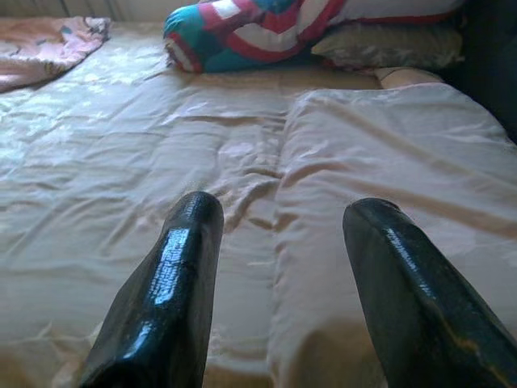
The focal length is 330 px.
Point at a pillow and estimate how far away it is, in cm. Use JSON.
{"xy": [358, 46], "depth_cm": 86.5}
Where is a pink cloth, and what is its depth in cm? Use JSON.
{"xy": [40, 48], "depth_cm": 107.8}
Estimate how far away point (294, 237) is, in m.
0.383
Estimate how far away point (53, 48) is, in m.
1.077
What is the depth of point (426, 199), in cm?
38.5
